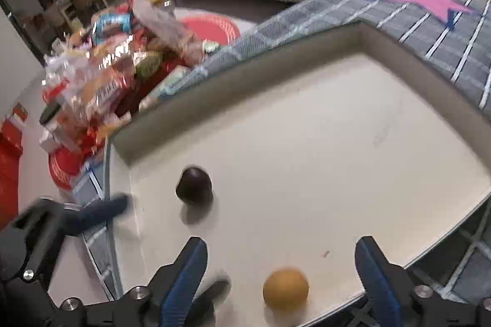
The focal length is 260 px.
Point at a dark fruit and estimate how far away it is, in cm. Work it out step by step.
Pixel: (195, 187)
Opposite edges: (179, 180), (212, 194)
Size in pixels = √((212 - 179)² + (194 - 180)²) = 36 px
True size ≈ 2.5 cm
Distance from the camera = focal length · true size / size in pixels = 260 · 2.5 / 36 = 18.1 cm
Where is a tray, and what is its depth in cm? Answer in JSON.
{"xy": [329, 140], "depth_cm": 19.2}
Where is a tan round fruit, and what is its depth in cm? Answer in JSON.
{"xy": [285, 288], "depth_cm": 12.7}
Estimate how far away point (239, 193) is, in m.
0.183
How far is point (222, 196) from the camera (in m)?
0.185
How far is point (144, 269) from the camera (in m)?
0.165
